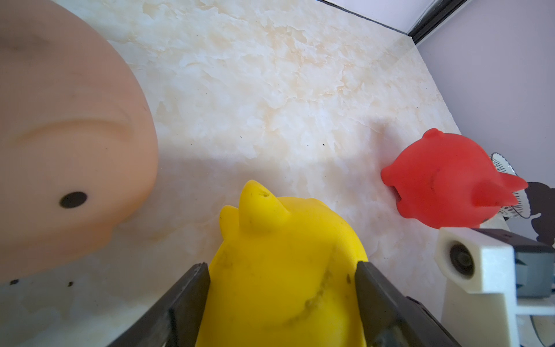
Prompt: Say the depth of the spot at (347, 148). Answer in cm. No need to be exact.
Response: 27cm

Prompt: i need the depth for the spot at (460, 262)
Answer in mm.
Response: 131mm

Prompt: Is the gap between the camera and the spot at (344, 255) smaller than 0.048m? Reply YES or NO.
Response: NO

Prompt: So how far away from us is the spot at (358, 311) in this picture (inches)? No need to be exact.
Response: 3in

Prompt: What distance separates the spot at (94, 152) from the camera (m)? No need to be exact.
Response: 0.07m

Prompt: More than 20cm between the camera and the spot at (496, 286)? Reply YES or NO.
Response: NO

